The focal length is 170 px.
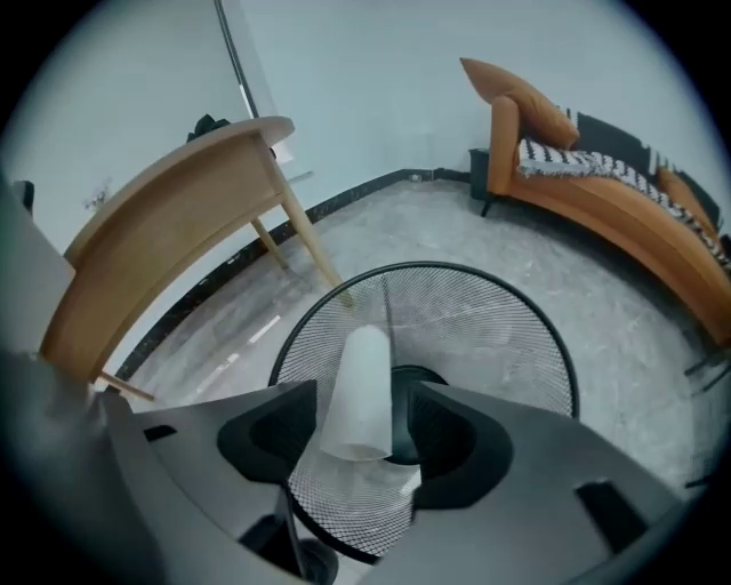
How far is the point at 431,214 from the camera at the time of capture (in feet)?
2.621

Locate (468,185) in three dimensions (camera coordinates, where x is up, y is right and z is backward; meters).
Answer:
(0.810, 0.781, -1.019)

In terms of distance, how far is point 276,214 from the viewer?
826 millimetres

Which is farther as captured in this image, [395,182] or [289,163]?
[395,182]

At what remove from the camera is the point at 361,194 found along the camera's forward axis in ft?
3.724

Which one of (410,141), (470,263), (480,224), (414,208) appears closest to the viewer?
(470,263)

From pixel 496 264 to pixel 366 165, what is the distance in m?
1.052

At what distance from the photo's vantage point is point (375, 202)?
3.414ft

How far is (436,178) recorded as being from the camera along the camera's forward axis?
3.918ft

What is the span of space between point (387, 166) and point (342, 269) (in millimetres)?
1085

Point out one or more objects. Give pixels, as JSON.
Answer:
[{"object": "black mesh trash bin", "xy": [503, 333]}, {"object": "white translucent plastic cup", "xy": [356, 371]}]

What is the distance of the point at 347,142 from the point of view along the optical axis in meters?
0.849

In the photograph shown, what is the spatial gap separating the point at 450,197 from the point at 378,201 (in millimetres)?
458

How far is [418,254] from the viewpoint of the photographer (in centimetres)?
60.2

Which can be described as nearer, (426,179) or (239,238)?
(239,238)

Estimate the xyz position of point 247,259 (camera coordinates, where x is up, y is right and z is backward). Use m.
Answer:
(0.202, -0.640, -0.847)

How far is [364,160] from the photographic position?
1.002m

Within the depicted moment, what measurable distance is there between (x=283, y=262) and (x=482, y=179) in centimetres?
115.2
